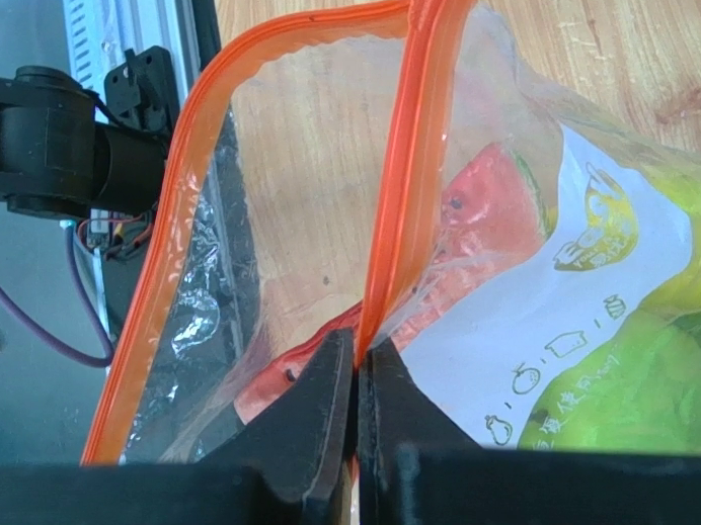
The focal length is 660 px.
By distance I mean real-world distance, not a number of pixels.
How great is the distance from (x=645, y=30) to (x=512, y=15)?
0.245 feet

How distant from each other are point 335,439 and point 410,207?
0.173 ft

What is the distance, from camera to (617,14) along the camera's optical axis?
345 millimetres

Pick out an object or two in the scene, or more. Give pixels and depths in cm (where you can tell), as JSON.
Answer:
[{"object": "orange-red zipper", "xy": [402, 166], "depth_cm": 12.5}, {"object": "zip-top bag", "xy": [643, 363]}, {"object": "watermelon slice", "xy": [475, 204]}]

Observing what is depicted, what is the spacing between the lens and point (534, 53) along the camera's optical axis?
0.37m

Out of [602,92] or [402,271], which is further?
[602,92]

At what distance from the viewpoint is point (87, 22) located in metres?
0.57

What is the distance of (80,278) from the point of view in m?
0.56

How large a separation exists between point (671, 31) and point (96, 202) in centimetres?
36.8

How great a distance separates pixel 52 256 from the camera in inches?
22.85

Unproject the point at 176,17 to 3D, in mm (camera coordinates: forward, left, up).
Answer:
(516, 137, 193)

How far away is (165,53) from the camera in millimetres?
512

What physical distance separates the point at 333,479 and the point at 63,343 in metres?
0.54

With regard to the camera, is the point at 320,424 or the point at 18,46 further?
the point at 18,46

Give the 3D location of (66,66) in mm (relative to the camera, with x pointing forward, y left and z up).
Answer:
(588, 255, 177)

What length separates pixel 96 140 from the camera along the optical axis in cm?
43.2

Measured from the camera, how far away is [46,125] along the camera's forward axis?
1.277 ft

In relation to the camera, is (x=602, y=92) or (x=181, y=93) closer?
(x=602, y=92)
